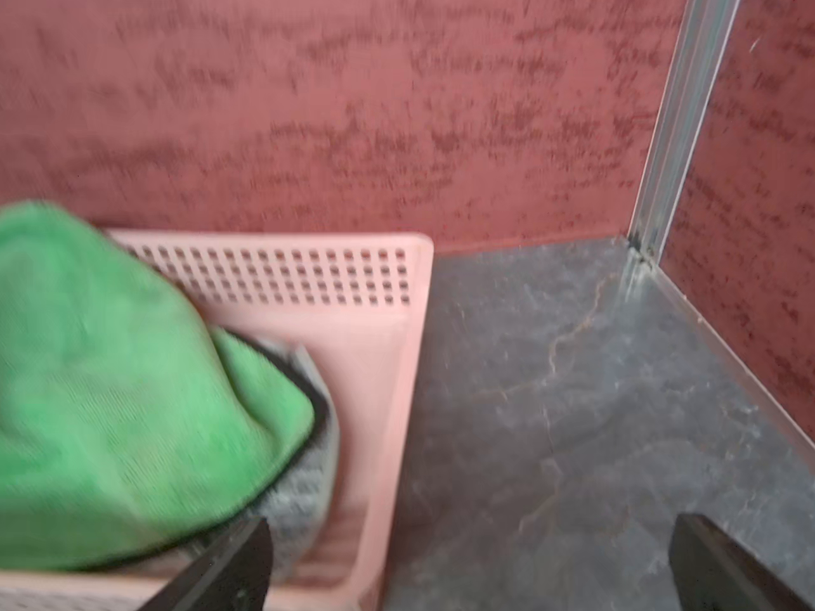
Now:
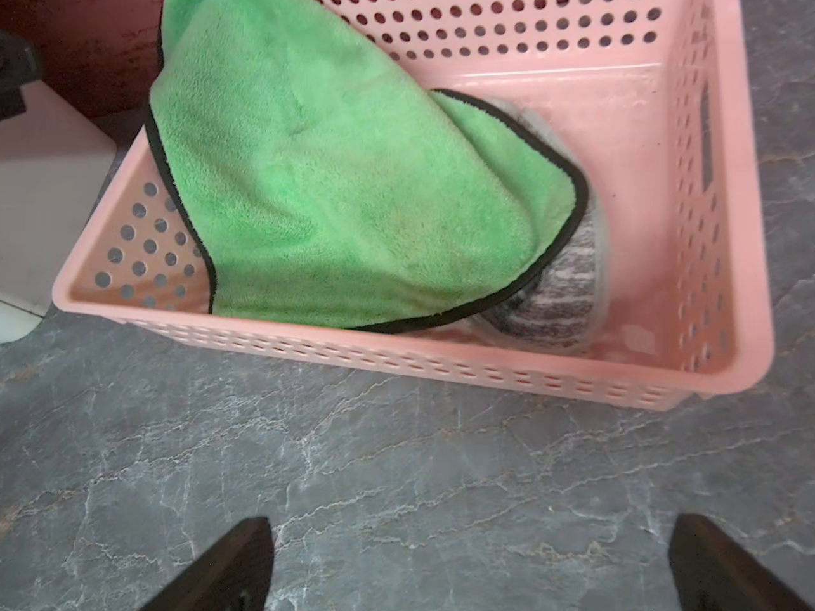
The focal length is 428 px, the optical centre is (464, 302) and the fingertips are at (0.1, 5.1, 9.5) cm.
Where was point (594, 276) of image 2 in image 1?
[317, 497]
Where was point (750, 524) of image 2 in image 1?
out of view
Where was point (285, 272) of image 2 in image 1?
[4, 504]
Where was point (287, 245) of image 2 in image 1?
[19, 474]
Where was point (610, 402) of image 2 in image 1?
out of view
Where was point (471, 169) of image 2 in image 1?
[218, 401]
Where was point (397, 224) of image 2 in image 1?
[135, 451]
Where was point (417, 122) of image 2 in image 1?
[184, 356]
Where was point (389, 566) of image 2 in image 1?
out of view
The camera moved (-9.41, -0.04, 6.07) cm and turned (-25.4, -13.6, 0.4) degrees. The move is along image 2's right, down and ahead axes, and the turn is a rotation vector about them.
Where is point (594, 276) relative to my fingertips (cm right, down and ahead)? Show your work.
Same point in image 1: (317, 497)
Lens distortion: small
Without the rotation = (317, 497) rotated by (25.4, 13.6, -0.4) degrees = (434, 291)
Parallax in x = 434 - 594 = -160 px
Pixels from centre = 434 - 464 = -30 px
Depth = (focal length · move right - pixels from centre · move ahead) / parallax = (428 · (-9.41) - (-30) · 6.07) / (-160) = (-4027.48 - (-182.1)) / (-160) = -3845.38 / (-160) = 24.0 cm
Right of the camera = (x - centre x) · depth / focal length = (594 - 464) · 24.0 / 428 = 7.3 cm
Down from the camera = (y - centre y) · depth / focal length = (276 - 302) · 24.0 / 428 = -1.5 cm
Offset = (right, down, depth) - fingertips = (7.3, -1.5, 24.0) - (0.1, 5.1, 9.5) = (7.2, -6.6, 14.5) cm
Between the fingers? no
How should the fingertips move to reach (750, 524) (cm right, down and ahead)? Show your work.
Same point in image 1: out of view, so can't triangulate
Depth ≈ 19.6 cm
Right of the camera ≈ 13.1 cm
Down from the camera ≈ 9.5 cm
Offset = (right, down, depth) - fingertips = (13.1, 9.5, 19.6) - (0.1, 5.1, 9.5) = (13.0, 4.4, 10.1) cm
Between the fingers? no
